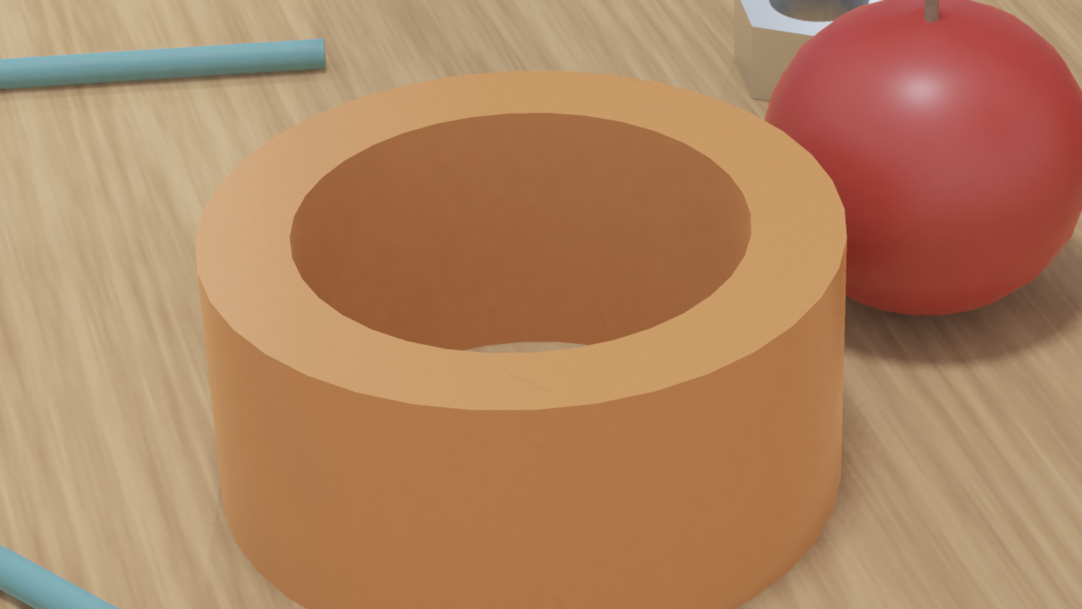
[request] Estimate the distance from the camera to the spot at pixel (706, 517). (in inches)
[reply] Around 19.0in.
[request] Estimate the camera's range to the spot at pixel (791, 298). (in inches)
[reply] Around 19.1in.
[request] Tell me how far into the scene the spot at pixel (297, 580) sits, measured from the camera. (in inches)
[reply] Around 19.6in.
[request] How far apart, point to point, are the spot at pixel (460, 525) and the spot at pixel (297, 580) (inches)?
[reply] Around 1.5in.
